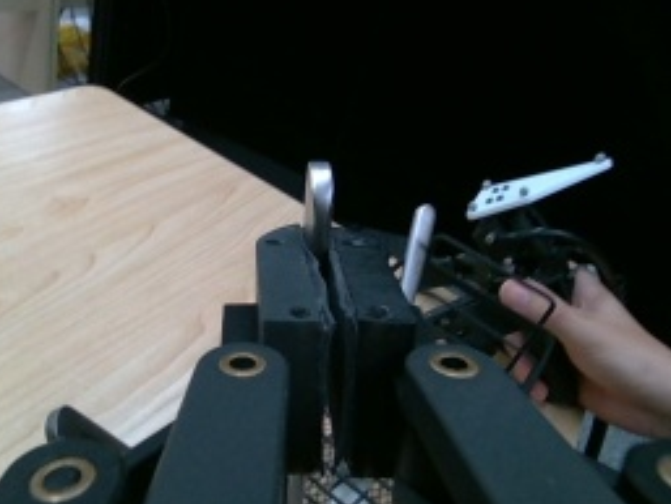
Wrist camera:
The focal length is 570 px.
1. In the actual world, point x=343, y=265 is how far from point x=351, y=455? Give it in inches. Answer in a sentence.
In the real scene, point x=343, y=265 and point x=351, y=455 are separated by 1.2 in, point to point.
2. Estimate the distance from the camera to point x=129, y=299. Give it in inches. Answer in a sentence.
Point x=129, y=299 sits 15.4 in from the camera.
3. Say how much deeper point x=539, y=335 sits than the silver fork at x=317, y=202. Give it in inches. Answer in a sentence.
The difference in camera distance, point x=539, y=335 minus the silver fork at x=317, y=202, is 11.1 in.
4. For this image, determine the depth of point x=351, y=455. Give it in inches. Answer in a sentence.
The distance between the lens and point x=351, y=455 is 3.4 in.
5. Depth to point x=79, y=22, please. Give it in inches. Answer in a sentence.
The picture puts point x=79, y=22 at a depth of 79.4 in.
